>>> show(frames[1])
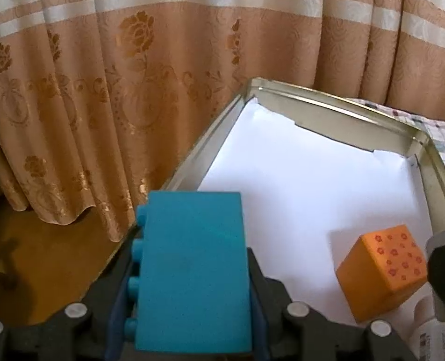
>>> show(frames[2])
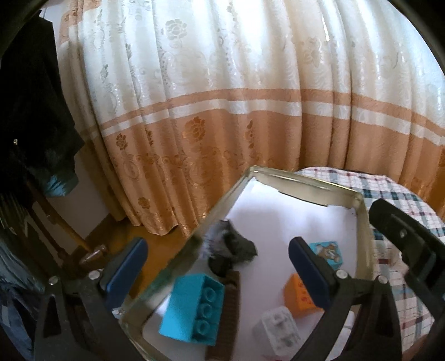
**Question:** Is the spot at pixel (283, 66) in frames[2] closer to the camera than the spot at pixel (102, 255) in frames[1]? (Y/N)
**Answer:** Y

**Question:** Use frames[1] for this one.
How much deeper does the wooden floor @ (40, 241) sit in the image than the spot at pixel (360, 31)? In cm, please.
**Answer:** 46.8

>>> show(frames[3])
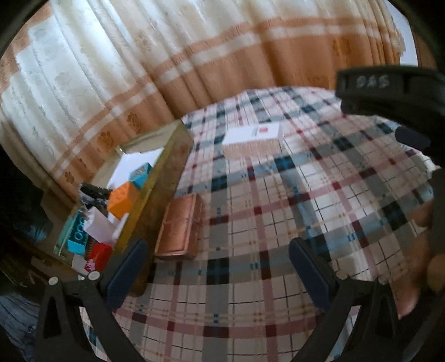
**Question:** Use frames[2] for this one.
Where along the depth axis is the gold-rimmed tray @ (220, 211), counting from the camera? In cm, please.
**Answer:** 22.0

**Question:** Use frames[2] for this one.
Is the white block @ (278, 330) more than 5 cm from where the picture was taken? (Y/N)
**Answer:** Y

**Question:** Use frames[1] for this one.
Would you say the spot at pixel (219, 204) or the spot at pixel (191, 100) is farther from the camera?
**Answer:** spot at pixel (191, 100)

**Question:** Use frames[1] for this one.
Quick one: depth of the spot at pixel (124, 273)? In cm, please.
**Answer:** 9.3

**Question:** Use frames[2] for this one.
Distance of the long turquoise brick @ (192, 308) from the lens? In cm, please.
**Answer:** 10.9

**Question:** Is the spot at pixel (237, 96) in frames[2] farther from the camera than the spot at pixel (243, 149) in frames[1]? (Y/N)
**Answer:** Y

